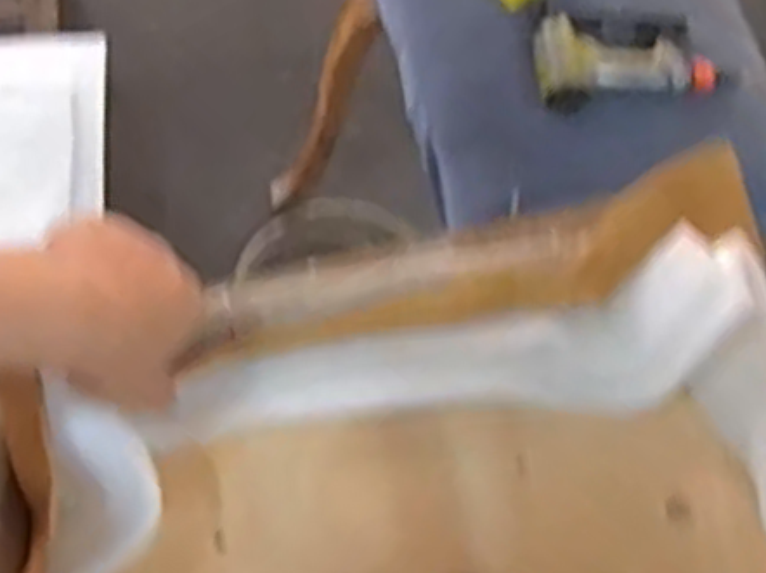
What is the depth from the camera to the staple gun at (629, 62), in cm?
129.9
